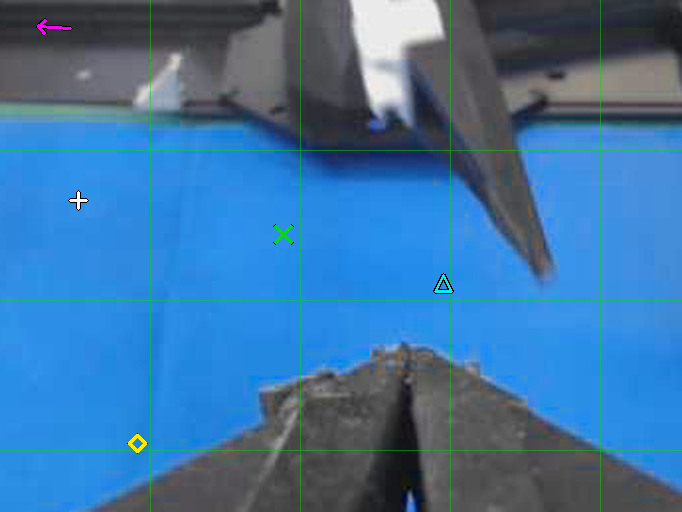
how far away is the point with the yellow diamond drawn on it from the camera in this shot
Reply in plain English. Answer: It's about 561 mm away.
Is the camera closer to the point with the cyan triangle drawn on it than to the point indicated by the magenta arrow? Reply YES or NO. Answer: YES
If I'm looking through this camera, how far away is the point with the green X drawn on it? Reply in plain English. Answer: I'd say 702 mm.
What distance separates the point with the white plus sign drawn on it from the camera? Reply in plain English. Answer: I'd estimate 734 mm.
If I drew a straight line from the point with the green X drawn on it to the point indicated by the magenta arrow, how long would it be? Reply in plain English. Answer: Looks like 333 mm.
